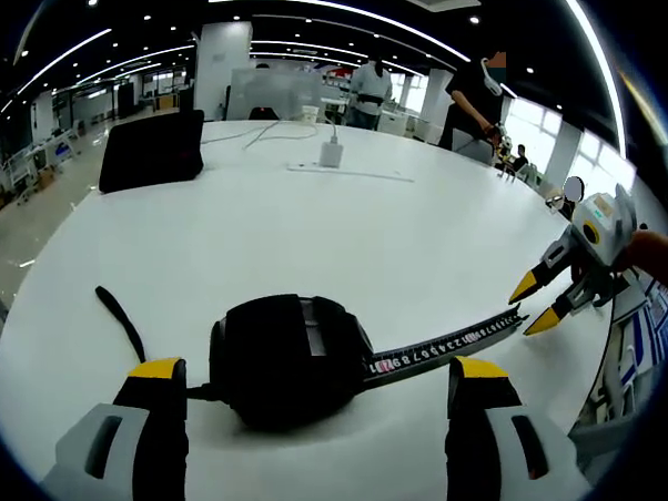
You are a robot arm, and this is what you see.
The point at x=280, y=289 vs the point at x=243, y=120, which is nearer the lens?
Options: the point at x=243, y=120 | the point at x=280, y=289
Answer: the point at x=280, y=289
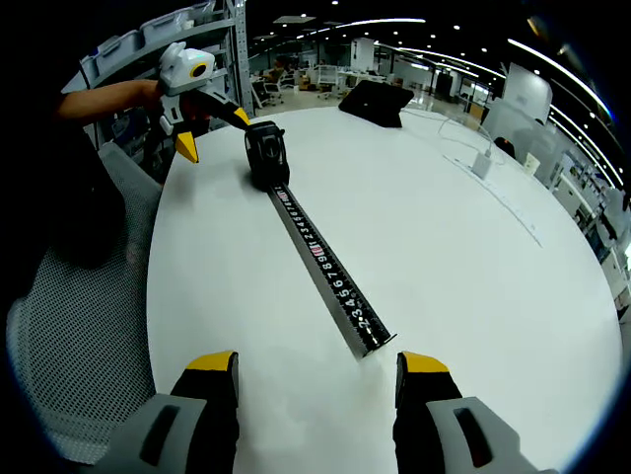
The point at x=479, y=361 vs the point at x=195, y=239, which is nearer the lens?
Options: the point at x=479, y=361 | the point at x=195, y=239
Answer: the point at x=479, y=361
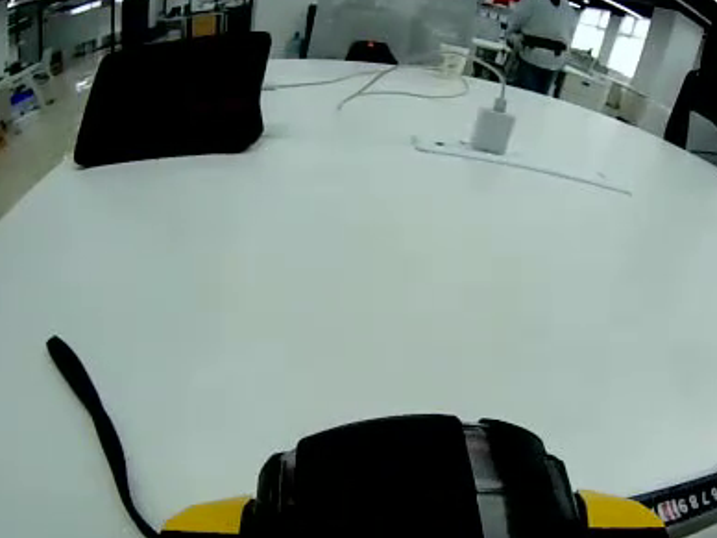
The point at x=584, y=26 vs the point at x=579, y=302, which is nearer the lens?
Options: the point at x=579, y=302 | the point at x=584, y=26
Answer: the point at x=579, y=302
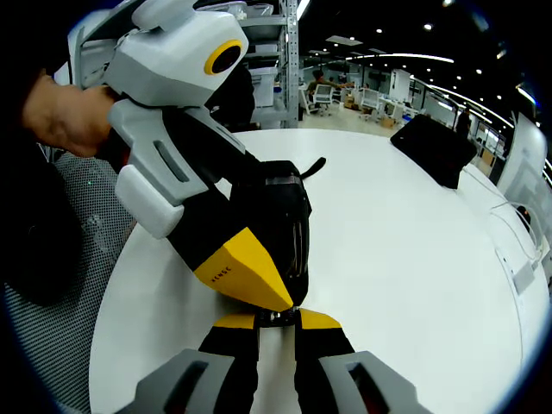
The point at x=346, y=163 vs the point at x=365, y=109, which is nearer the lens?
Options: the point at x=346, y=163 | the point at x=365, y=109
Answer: the point at x=346, y=163
